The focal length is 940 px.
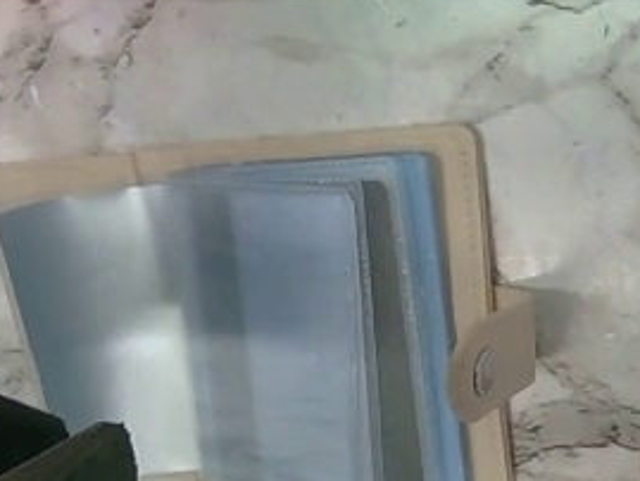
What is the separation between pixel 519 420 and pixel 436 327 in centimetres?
3.4

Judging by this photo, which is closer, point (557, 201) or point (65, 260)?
point (557, 201)

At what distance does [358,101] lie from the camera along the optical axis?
240mm

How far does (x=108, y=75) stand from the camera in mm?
277

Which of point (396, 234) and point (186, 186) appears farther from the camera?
point (186, 186)

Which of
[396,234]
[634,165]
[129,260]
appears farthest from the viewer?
[129,260]

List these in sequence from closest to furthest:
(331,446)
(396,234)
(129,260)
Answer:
(396,234), (331,446), (129,260)

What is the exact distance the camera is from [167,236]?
0.268 m

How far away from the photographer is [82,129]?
0.941 ft

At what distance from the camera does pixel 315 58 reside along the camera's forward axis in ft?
0.799

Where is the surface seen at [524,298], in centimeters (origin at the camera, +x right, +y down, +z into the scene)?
(5.0, 1.4, 22.4)

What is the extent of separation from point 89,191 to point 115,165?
1.2cm

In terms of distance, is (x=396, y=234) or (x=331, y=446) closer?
(x=396, y=234)

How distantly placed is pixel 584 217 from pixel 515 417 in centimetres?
5.7

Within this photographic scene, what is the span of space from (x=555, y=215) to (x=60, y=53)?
152 millimetres

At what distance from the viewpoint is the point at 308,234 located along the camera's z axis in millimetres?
244

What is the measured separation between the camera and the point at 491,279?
0.231 metres

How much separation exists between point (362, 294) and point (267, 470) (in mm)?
63

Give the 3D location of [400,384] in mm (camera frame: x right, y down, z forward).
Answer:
(21, 38, 242)

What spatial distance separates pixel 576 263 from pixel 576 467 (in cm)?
5.5

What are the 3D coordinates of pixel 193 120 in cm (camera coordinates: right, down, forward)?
(-3.4, -3.3, 26.7)

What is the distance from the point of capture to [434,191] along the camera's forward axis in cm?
23.2

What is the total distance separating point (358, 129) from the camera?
242 millimetres
